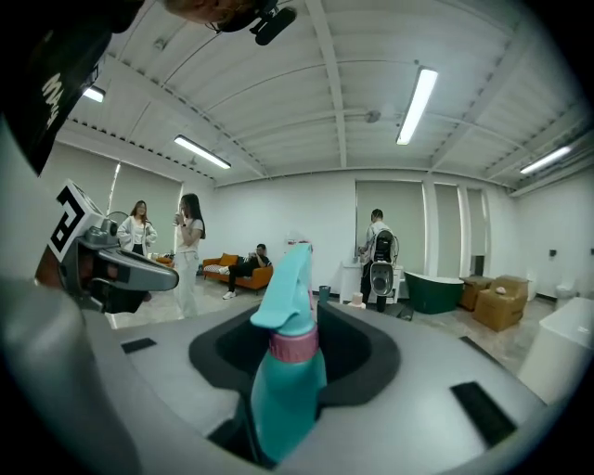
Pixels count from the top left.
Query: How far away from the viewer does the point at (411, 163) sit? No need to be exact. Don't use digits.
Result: Two hundred fourteen centimetres
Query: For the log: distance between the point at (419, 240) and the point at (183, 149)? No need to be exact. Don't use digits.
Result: Five hundred twenty-one centimetres
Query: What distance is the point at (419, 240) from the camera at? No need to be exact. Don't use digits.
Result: Two hundred thirty-two centimetres
